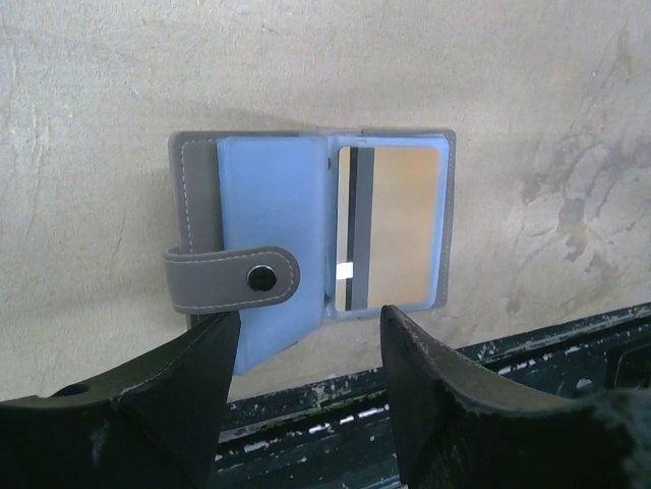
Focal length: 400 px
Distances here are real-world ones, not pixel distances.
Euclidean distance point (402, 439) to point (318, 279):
9.8 centimetres
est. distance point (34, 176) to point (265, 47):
10.9 centimetres
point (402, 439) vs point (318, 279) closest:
point (402, 439)
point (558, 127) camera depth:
24.9 centimetres
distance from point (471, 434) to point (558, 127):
25.0 centimetres
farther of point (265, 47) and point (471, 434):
point (265, 47)
